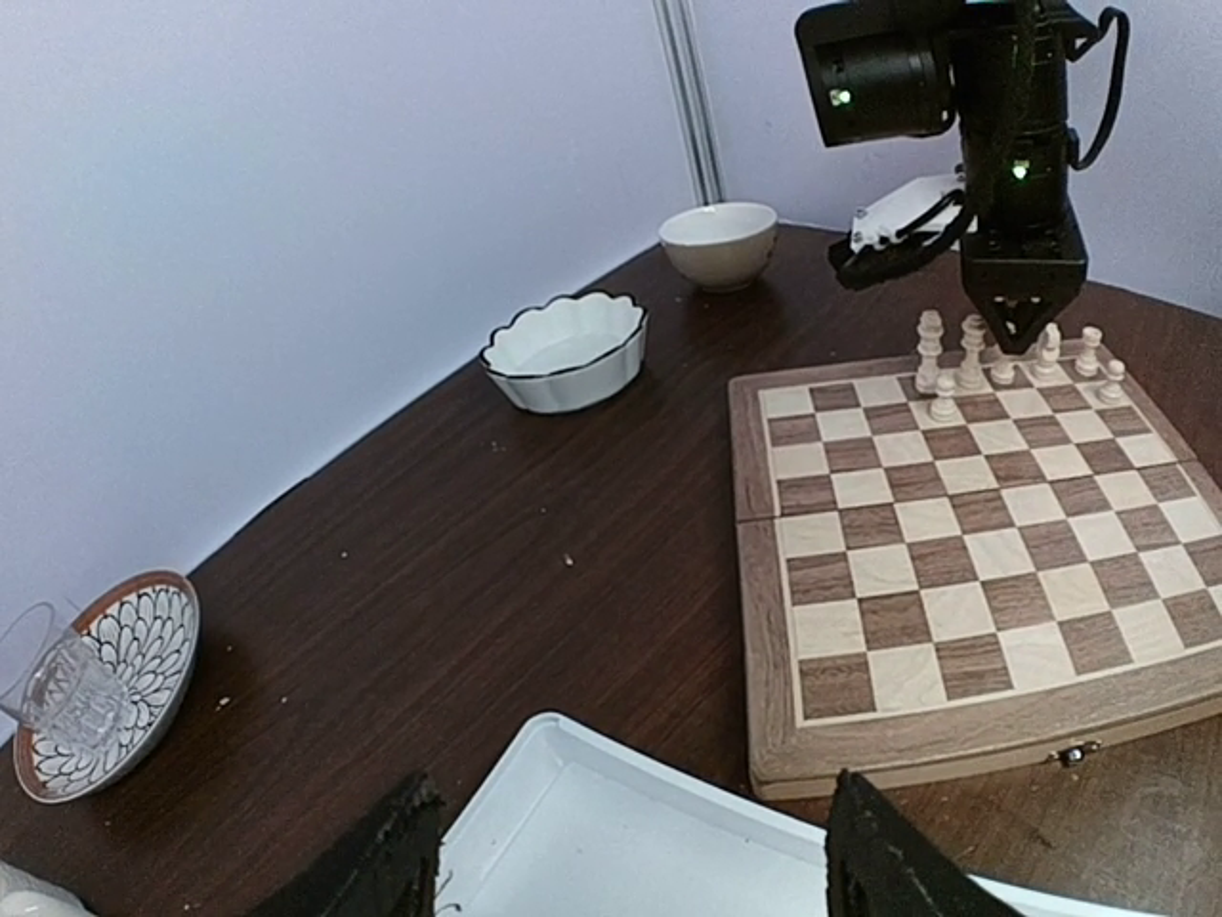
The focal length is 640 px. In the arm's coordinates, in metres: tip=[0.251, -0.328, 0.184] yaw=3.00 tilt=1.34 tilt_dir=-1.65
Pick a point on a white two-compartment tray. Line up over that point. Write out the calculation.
White two-compartment tray: pixel (579, 826)
Going straight down, the gripper lands: below the image
Error right in the image ≈ -0.064 m
Error up in the image ≈ 0.064 m
Image right, in the arm's axes = (cos(yaw), sin(yaw)) = (cos(3.00), sin(3.00)) = (-0.990, 0.141)
Image up, in the arm's axes = (-sin(yaw), cos(yaw)) = (-0.141, -0.990)
Move = error right × image right + error up × image up = -0.064 × (-0.990, 0.141) + 0.064 × (-0.141, -0.990) = (0.054, -0.072) m
Goal = tip + move = (0.251, -0.328) + (0.054, -0.072) = (0.305, -0.400) m
Length of the move = √(0.054² + (-0.072)²) = 0.090 m
Lined up to begin with (within 0.02 m)? 0.090 ≥ 0.02, so no
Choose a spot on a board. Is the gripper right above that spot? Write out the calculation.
Board: pixel (982, 591)
Going straight down, the gripper lands: below the image
Error right in the image ≈ 0.132 m
Error up in the image ≈ 0.138 m
Image right, in the arm's axes = (cos(yaw), sin(yaw)) = (cos(3.00), sin(3.00)) = (-0.990, 0.141)
Image up, in the arm's axes = (-sin(yaw), cos(yaw)) = (-0.141, -0.990)
Move = error right × image right + error up × image up = 0.132 × (-0.990, 0.141) + 0.138 × (-0.141, -0.990) = (-0.150, -0.118) m
Goal = tip + move = (0.251, -0.328) + (-0.150, -0.118) = (0.101, -0.446) m
Length of the move = √((-0.150)² + (-0.118)²) = 0.191 m
Lined up (within 0.02 m)? 0.191 ≥ 0.02, so no
